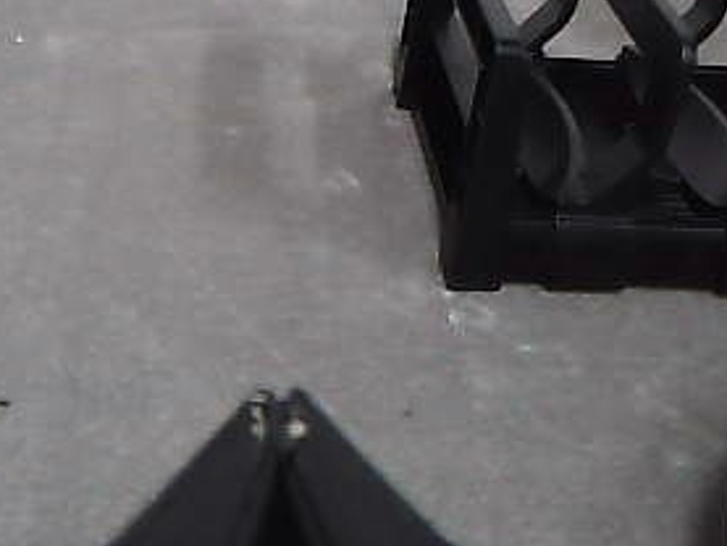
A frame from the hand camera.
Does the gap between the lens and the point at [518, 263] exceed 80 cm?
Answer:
No
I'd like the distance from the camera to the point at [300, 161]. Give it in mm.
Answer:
397 mm
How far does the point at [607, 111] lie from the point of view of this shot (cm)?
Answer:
42.7 cm
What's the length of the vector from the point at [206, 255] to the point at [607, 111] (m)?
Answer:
0.163 m
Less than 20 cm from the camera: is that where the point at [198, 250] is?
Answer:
No
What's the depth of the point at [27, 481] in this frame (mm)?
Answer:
273 mm
